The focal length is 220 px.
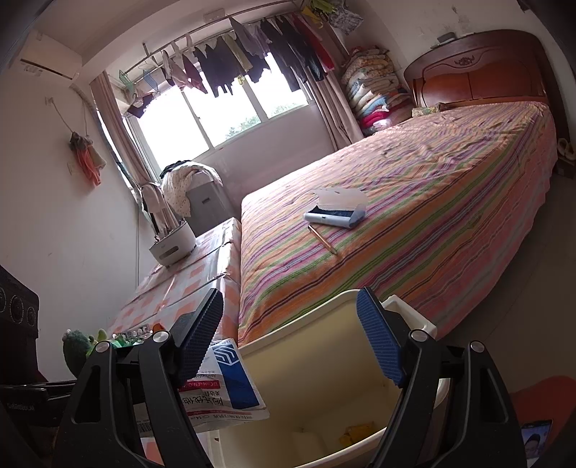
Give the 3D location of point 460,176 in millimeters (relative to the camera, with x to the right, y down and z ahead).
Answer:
(369, -129, 357)

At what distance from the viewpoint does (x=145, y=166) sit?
155.2 centimetres

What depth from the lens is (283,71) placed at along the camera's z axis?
2.045m

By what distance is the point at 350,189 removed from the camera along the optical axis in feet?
1.298

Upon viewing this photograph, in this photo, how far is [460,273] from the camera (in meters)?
0.368

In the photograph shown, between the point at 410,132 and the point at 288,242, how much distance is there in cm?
108.3

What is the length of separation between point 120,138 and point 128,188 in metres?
0.468

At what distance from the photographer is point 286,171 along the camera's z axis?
275.8 centimetres

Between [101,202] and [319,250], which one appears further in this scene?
[101,202]

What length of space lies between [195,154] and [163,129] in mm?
588

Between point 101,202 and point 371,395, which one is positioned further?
point 101,202

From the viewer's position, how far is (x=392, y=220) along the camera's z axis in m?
0.350

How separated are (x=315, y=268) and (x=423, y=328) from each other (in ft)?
0.687

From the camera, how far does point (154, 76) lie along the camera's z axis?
1669 mm

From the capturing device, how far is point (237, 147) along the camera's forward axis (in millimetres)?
2560

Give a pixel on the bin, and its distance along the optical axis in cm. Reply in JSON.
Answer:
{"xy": [324, 360], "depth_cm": 24.3}

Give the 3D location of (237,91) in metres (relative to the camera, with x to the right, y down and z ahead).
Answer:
(-0.672, -1.871, 2.369)

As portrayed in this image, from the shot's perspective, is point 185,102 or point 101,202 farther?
point 185,102
